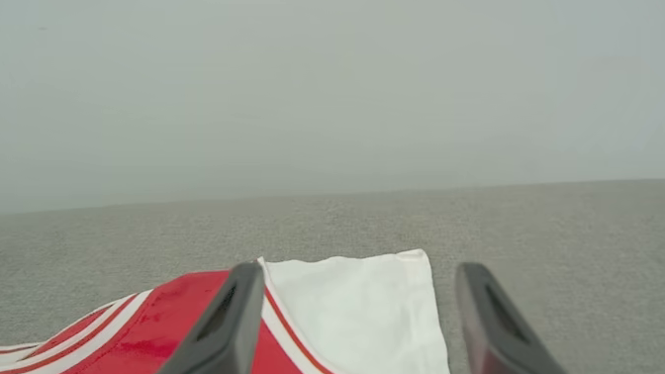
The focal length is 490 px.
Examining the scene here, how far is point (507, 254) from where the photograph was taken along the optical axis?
351 millimetres

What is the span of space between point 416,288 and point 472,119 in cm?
33.6

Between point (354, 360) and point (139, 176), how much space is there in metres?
0.500

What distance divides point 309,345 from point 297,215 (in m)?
0.179

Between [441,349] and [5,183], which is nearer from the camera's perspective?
[441,349]

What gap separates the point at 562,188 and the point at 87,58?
55.2cm

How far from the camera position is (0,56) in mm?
615

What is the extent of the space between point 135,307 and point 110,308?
0.015 meters

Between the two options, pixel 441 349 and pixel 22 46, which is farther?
pixel 22 46

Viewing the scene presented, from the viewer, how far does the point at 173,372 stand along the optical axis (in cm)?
7.5

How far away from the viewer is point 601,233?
1.202ft

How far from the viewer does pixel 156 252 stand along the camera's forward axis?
1.331ft

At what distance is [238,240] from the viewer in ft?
1.332

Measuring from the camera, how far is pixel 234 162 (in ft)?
2.123

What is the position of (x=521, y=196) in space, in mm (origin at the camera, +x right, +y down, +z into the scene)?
(171, 8, 435)

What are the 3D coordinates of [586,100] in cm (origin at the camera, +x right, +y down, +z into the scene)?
(30.0, -10.2, 57.2)

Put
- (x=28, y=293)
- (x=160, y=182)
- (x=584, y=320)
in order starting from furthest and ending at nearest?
(x=160, y=182) → (x=28, y=293) → (x=584, y=320)

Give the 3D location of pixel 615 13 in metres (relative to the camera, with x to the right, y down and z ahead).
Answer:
(0.307, -0.188, 0.532)

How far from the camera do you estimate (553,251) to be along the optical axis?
34.9cm

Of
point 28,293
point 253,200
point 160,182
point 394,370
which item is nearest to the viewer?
point 394,370

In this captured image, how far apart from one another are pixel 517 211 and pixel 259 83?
0.339 metres

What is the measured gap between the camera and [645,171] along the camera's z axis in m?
0.602
